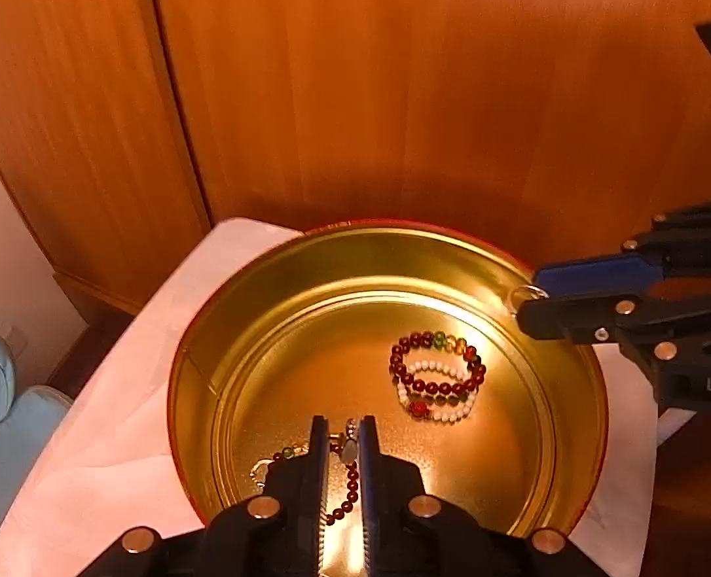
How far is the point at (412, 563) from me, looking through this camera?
Its depth is about 6.1 cm.
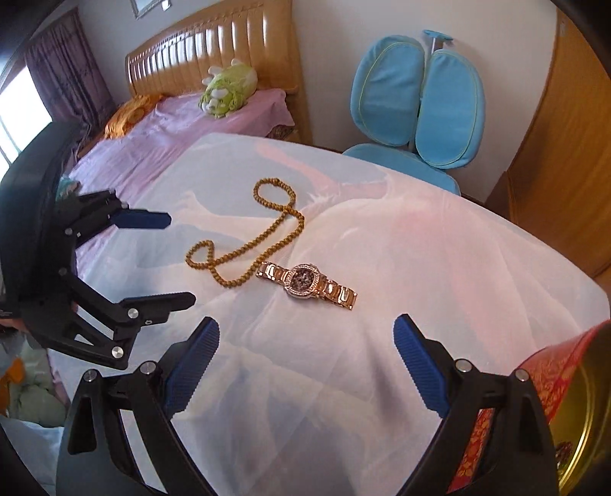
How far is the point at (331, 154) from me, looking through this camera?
Its depth is about 28.3 cm.
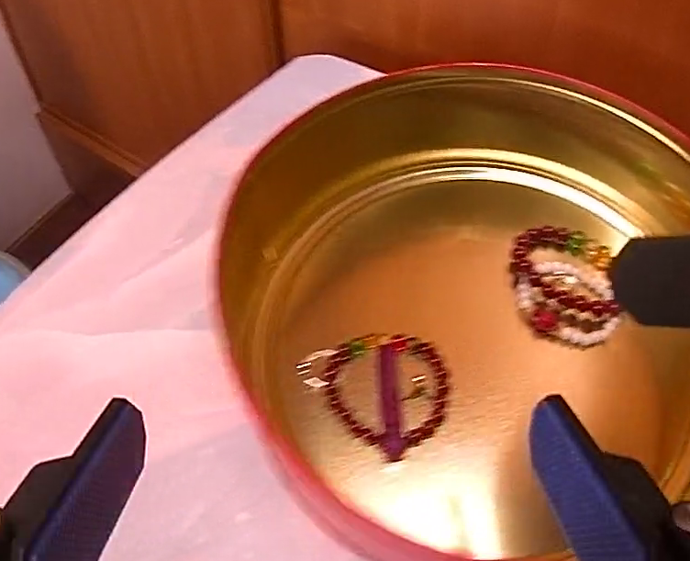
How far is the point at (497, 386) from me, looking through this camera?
Its depth is about 27.4 cm.
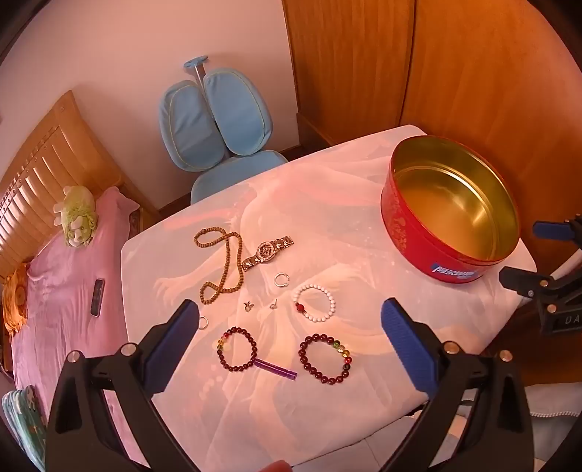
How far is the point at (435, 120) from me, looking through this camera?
Its depth is about 47.1 cm.
